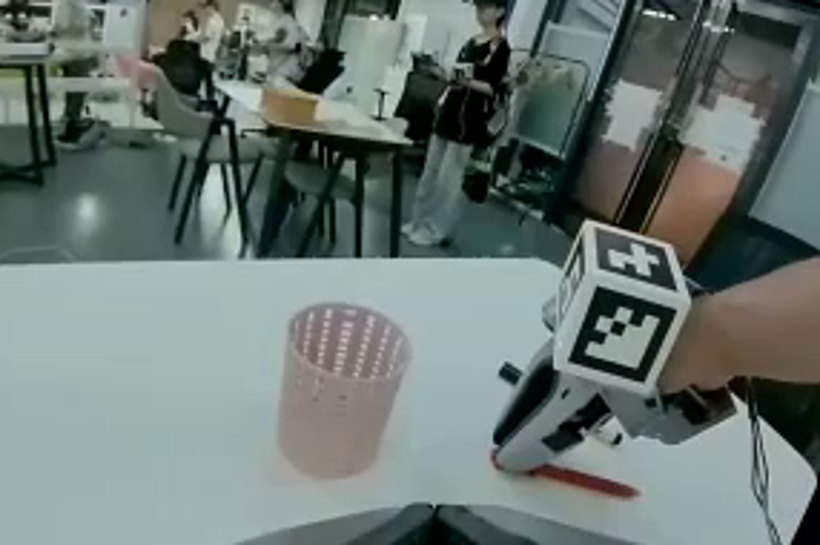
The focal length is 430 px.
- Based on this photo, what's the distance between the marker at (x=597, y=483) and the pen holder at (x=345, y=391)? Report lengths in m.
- I get 0.250 m.
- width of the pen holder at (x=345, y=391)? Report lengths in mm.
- About 71 mm.
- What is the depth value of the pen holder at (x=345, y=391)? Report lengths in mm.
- Its depth is about 253 mm.
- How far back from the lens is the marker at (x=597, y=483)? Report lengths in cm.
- Somewhere near 35.4 cm.
